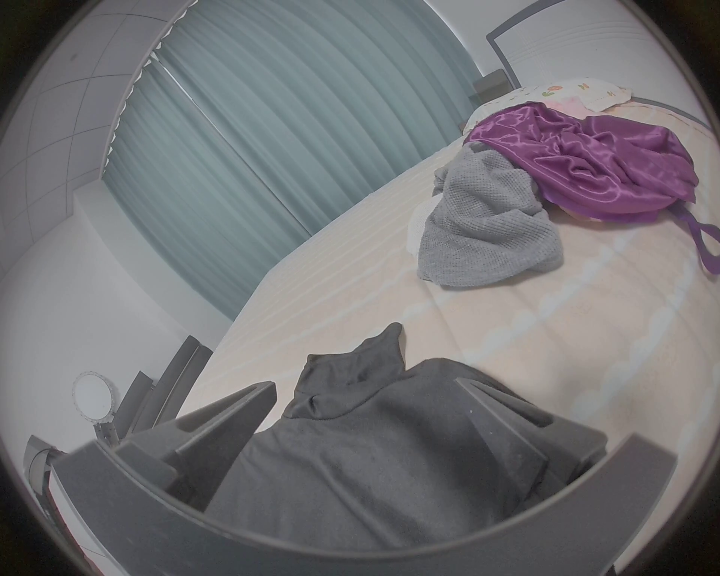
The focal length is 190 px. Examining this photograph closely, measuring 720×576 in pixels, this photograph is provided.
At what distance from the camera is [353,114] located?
1000mm

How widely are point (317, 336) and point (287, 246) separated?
148.5cm

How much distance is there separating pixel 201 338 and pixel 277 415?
2.435 m

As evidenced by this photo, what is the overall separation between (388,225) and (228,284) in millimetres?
2162

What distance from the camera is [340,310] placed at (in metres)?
0.305

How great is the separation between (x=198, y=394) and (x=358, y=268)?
68.2 centimetres

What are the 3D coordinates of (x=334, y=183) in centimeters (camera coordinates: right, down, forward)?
(-17.5, -73.8, 127.4)

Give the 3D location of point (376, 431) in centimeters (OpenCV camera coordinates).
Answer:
(1.3, 11.0, 12.9)

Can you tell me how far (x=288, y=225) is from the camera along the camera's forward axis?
1481mm

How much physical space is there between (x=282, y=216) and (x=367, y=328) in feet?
4.883

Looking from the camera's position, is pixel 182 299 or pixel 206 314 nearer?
pixel 182 299

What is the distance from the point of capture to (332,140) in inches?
43.55

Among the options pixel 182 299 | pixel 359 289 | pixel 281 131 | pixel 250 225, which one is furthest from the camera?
pixel 182 299

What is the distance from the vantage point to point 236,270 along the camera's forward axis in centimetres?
181.9

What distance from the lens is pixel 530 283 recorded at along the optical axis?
0.459ft

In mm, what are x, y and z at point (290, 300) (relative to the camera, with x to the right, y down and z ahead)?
(-179, 32, 492)

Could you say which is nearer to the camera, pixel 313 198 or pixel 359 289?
pixel 359 289

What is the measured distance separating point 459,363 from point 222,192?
1.919m

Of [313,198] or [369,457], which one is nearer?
[369,457]

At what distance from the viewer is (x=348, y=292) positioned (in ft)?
1.076

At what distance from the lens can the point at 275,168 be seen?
3.985 ft

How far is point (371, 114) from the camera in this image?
99.6cm

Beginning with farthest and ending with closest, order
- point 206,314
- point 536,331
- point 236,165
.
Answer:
point 206,314 > point 236,165 > point 536,331
